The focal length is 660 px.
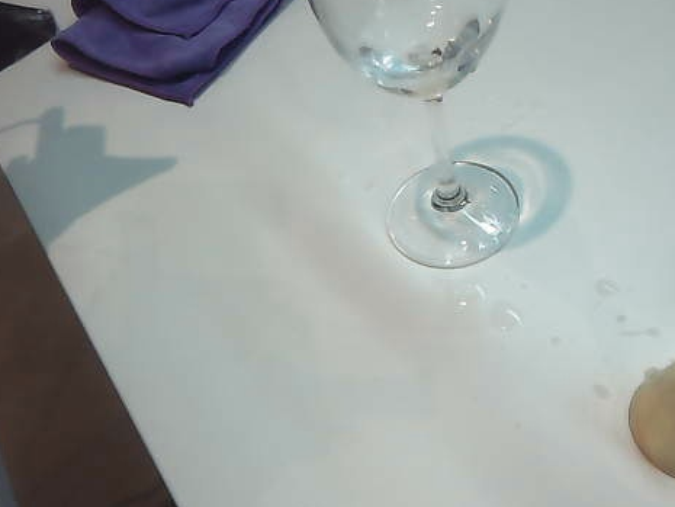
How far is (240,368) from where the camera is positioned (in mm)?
346

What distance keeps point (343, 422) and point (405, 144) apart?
0.182 m

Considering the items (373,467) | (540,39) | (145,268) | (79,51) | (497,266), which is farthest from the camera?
(79,51)

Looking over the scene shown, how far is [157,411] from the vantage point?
34.3cm

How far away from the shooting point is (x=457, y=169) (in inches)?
15.07

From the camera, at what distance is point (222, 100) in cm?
48.0

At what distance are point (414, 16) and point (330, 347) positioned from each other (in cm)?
17.0

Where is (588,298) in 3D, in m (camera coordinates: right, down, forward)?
(0.124, 0.022, 0.318)

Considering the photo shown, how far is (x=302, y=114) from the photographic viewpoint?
0.451 m

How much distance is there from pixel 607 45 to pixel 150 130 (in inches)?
12.33

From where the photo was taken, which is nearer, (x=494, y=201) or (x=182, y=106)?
(x=494, y=201)

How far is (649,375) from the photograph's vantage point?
0.288 metres

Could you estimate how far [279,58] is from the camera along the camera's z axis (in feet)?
1.619

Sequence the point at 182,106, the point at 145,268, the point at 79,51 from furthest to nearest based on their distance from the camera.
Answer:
the point at 79,51, the point at 182,106, the point at 145,268

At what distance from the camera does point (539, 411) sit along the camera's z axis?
291 millimetres

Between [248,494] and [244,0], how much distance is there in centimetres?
37.6

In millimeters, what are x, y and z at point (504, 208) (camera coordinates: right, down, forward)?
(92, -25, 360)

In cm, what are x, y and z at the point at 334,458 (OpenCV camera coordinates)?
(-0.1, 9.5, 30.4)

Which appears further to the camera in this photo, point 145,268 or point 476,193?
point 145,268

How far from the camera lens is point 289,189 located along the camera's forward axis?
1.355 ft

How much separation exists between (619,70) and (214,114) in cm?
27.0

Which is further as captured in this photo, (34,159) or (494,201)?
(34,159)

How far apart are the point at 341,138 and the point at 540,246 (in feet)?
0.499
